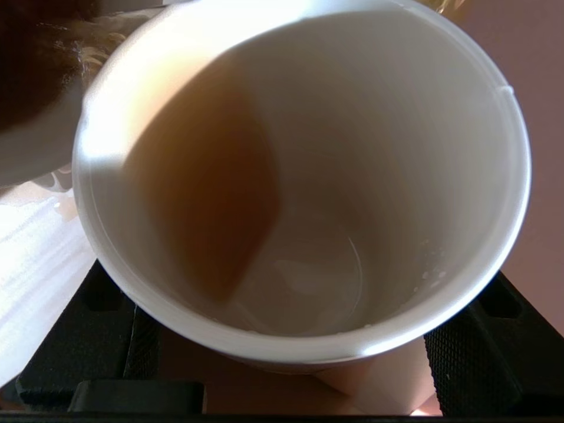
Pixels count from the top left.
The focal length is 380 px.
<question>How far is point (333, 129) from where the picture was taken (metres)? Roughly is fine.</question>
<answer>Approx. 0.11 m.</answer>
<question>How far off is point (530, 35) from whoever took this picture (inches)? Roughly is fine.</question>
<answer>Approx. 12 in.</answer>
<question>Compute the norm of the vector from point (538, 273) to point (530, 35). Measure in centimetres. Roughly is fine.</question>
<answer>Approx. 26 cm.</answer>
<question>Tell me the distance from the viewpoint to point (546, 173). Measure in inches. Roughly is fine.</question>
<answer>Approx. 14 in.</answer>
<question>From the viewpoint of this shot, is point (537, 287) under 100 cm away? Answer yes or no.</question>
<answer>Yes.</answer>
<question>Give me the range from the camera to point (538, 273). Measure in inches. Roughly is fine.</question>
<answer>Approx. 17 in.</answer>
